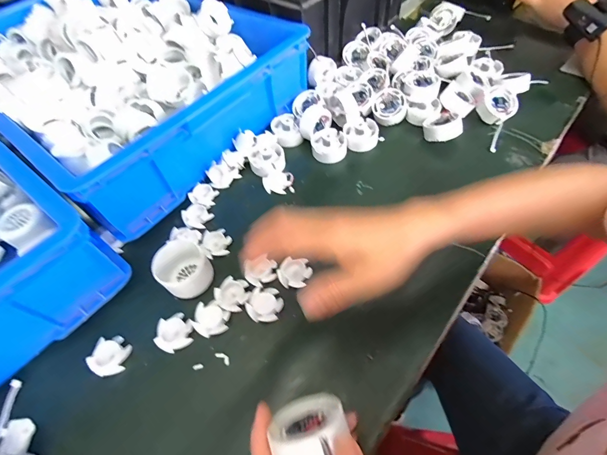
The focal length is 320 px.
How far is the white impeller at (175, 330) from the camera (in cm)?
36.6
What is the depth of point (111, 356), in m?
0.350
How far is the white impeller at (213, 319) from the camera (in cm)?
37.2
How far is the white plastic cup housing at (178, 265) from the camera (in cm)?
38.6
